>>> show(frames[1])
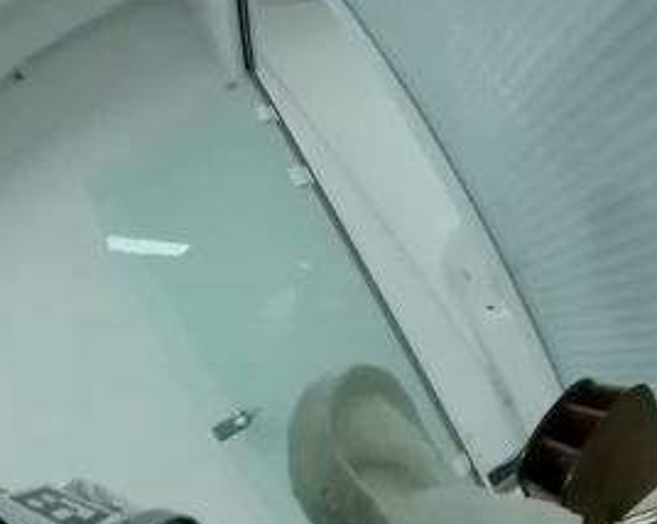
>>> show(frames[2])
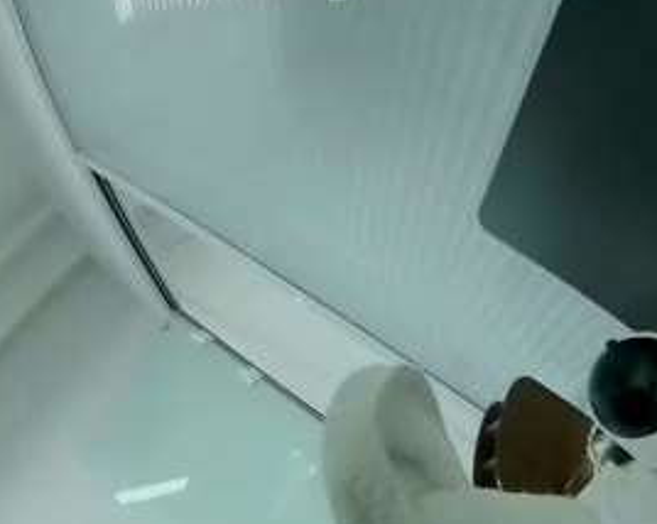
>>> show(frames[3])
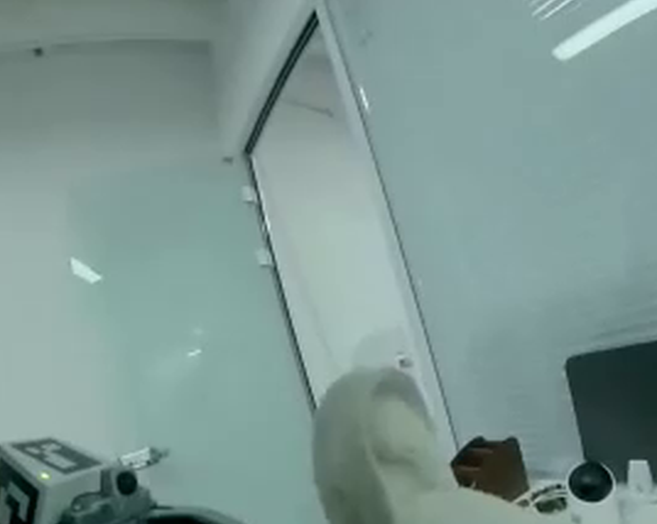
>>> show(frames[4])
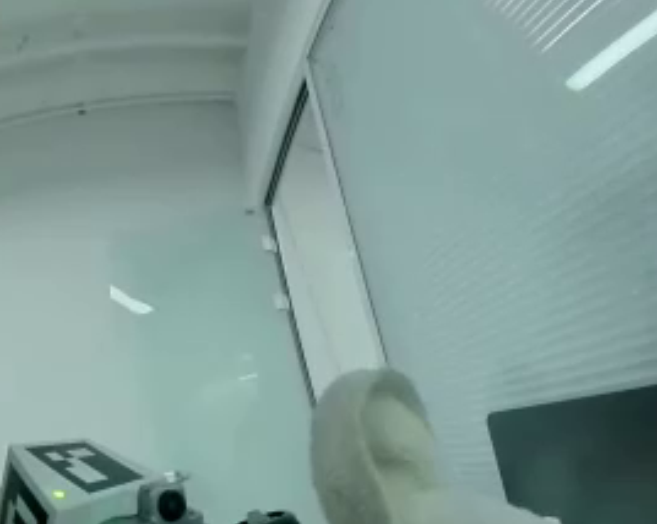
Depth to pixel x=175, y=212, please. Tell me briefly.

Close to 2.27 meters.

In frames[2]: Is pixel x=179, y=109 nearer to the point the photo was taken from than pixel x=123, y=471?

yes

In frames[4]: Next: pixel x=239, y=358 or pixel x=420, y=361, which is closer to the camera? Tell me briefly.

Pixel x=420, y=361.

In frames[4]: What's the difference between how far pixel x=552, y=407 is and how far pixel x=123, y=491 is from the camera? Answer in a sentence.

It's 0.29 meters deeper.

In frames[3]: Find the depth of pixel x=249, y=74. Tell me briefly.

Roughly 1.88 meters from the viewpoint.

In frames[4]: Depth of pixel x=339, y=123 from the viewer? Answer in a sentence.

The depth is 1.24 meters.

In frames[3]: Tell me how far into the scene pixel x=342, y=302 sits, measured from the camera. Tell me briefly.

Roughly 2.11 meters from the viewpoint.

